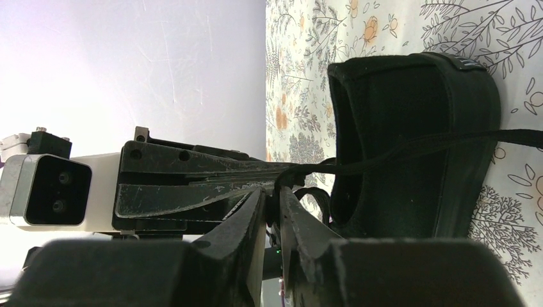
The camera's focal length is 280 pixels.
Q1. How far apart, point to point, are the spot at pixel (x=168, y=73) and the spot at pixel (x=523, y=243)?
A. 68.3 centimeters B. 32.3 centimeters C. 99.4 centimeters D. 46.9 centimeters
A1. A

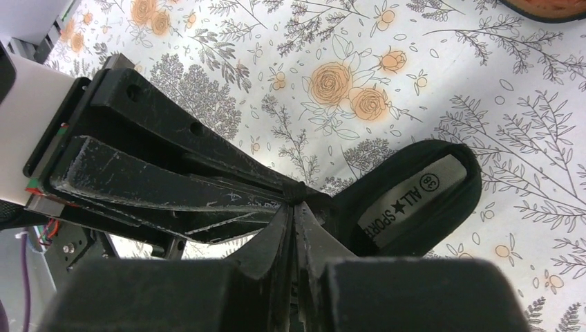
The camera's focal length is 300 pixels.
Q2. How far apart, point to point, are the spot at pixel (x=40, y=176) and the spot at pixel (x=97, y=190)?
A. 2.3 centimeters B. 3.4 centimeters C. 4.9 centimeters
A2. A

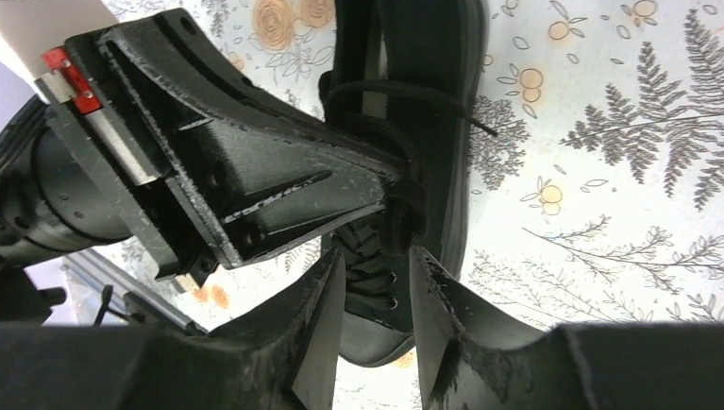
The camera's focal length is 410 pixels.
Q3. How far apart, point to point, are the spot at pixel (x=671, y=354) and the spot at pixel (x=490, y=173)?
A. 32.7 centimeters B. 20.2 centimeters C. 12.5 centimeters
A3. B

